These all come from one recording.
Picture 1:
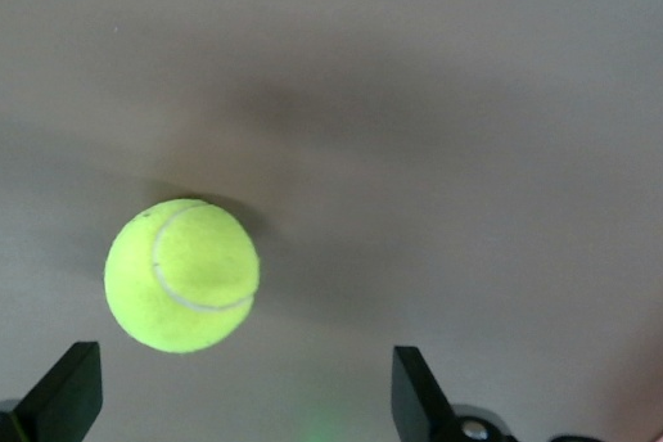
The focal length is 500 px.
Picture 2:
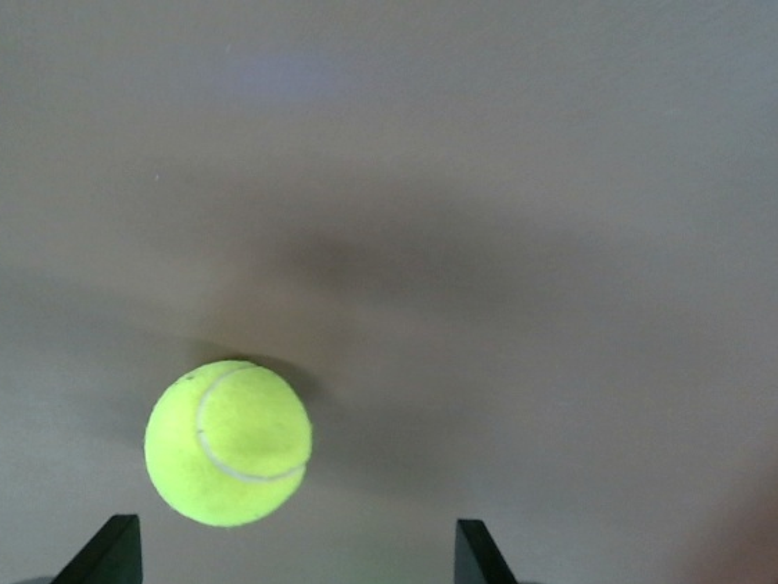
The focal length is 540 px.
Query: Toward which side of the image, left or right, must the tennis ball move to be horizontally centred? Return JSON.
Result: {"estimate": "right"}
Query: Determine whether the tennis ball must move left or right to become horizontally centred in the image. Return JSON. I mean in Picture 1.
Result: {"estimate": "right"}
